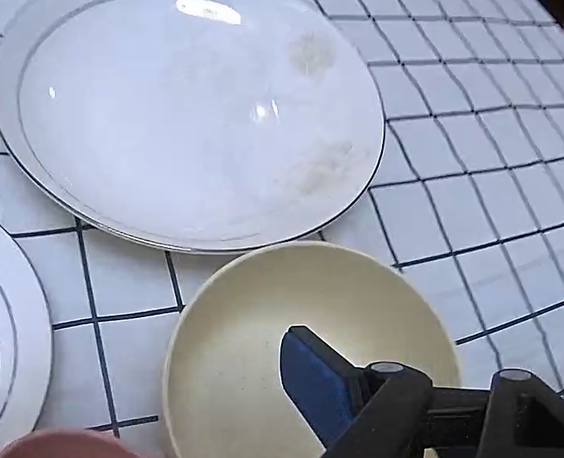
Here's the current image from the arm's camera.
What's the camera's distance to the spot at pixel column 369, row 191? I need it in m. approx. 0.319 m
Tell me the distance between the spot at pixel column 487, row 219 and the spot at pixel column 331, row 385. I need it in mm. approx. 249 mm
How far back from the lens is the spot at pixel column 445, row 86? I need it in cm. approx. 39.1 cm
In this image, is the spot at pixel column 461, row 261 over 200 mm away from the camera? yes
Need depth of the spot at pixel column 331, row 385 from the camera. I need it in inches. approx. 4.6 in
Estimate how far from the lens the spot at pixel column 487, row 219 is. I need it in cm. approx. 33.6 cm
